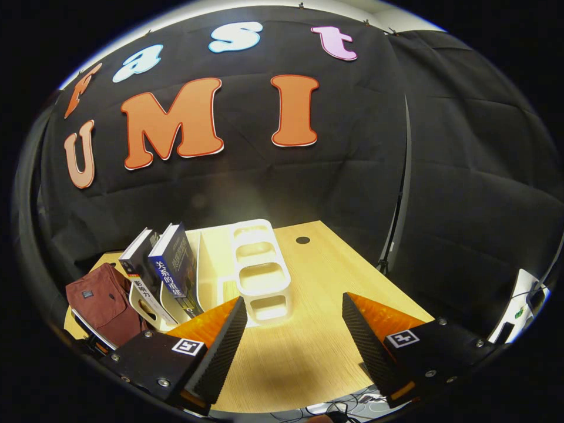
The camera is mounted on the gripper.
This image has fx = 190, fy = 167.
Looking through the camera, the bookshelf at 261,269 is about 365mm away.
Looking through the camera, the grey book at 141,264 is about 282mm away.
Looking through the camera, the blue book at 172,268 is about 294mm away.
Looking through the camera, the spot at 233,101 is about 502mm away.
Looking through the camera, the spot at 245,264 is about 366mm away.
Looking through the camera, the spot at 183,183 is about 586mm away.
